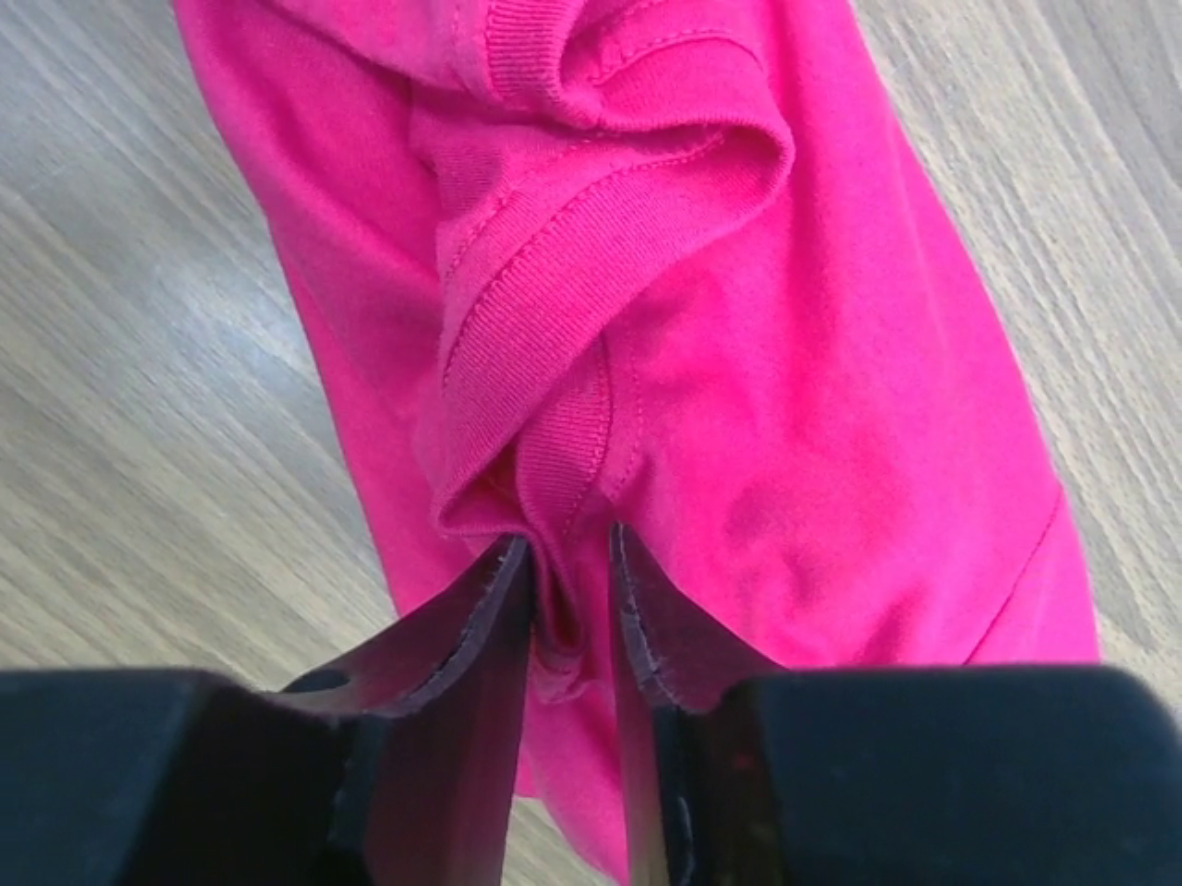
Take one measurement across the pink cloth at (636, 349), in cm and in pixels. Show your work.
Physical size: about 15.6 cm
Opposite edges: (347, 459), (952, 230)
Size in the image = sqrt((952 - 347)^2 + (459 - 230)^2) = 647 px
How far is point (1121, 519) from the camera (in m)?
0.21
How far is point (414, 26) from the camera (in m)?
0.13
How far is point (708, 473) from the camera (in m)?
0.15
